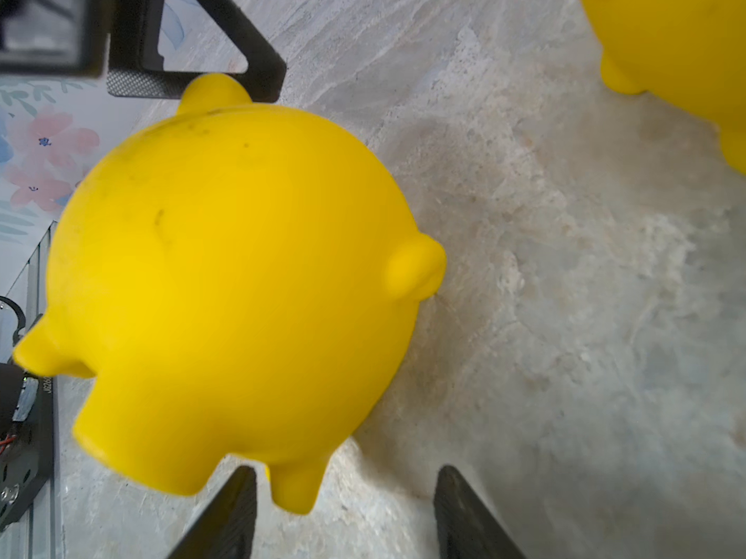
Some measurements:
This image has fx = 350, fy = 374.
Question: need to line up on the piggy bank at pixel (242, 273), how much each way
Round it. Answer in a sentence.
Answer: The horizontal and vertical correction to target the piggy bank at pixel (242, 273) is 2 cm to the left and 6 cm up.

